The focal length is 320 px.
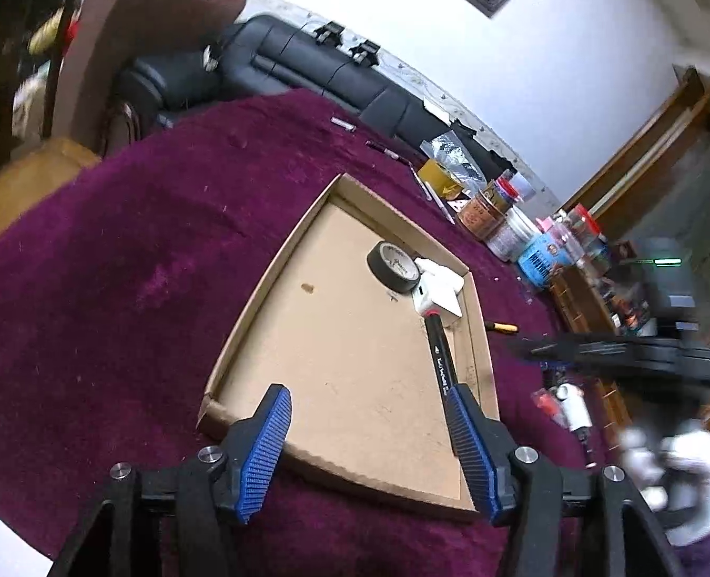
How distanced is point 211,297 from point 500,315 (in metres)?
0.42

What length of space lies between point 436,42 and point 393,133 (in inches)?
24.59

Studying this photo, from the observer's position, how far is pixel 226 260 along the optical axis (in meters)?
0.22

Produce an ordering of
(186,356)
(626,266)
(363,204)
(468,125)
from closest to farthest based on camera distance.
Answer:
(186,356), (363,204), (626,266), (468,125)

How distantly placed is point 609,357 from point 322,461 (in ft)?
0.59

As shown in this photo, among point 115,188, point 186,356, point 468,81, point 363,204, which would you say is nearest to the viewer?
point 186,356

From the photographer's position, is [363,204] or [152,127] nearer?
[363,204]

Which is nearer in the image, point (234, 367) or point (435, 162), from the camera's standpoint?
point (234, 367)

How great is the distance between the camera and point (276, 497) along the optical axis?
0.435 feet

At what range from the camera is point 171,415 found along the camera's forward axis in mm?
130

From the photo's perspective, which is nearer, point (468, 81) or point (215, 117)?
point (215, 117)

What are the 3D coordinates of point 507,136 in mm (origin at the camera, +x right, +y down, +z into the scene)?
(878, -906, 1587)

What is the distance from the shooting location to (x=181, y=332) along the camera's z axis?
0.16 metres

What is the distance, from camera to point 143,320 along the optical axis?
0.494 ft

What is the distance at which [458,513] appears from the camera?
6.36 inches

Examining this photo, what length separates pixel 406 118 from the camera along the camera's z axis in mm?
1398

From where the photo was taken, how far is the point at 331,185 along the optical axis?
1.030ft

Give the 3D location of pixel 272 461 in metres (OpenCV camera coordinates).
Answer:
(-0.027, 0.055, 0.090)

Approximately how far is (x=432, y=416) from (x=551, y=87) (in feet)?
6.49

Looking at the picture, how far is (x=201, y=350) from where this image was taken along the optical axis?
0.16 m

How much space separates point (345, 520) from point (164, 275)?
0.18 m

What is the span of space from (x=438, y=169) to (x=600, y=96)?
1684 millimetres

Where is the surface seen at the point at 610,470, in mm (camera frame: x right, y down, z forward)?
(71, 49, 57)
